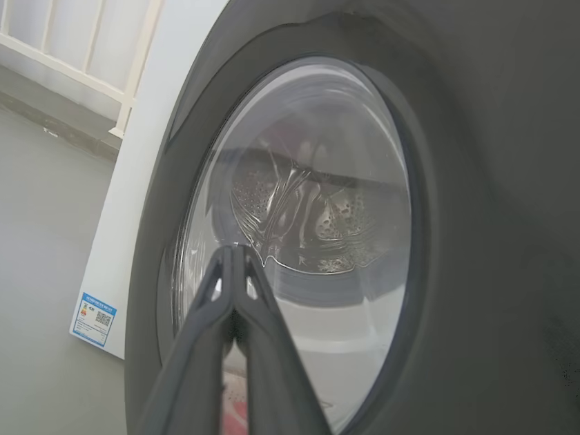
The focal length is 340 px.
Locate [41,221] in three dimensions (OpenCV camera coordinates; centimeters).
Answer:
(-61.5, 1.3, 75.0)

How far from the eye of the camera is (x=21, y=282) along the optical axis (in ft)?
1.972

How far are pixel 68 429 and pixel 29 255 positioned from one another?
1.273 feet

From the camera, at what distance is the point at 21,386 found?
1.528 ft

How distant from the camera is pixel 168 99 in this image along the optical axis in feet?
1.240

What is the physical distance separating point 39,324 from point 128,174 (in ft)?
1.228

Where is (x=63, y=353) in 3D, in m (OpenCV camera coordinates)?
(-0.393, 0.241, 0.542)

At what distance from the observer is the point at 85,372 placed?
538 millimetres

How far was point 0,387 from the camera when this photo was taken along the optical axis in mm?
448

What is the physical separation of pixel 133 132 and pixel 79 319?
35.6cm

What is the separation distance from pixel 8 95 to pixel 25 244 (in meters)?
0.704

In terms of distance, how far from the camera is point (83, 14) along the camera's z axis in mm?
970

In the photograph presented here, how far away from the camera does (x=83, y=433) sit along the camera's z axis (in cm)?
46.6

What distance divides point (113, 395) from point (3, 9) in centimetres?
127.7

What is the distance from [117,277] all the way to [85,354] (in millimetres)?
191

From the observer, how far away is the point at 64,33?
996 millimetres

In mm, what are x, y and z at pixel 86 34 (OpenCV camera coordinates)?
(-675, -615, 1001)

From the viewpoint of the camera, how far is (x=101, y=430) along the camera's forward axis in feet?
1.584
